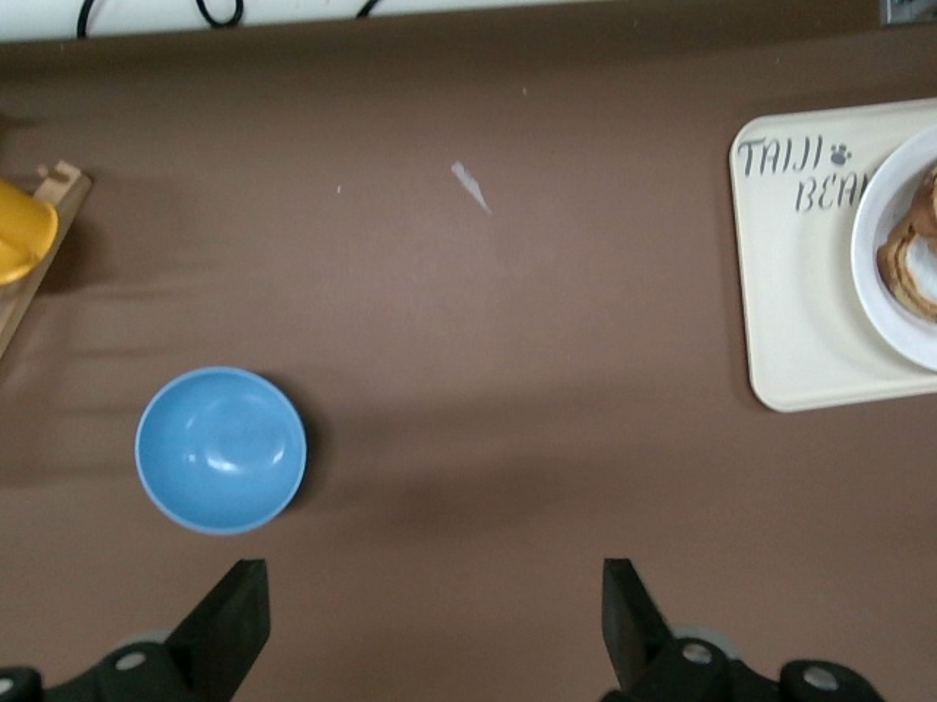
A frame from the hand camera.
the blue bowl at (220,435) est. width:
13.2 centimetres
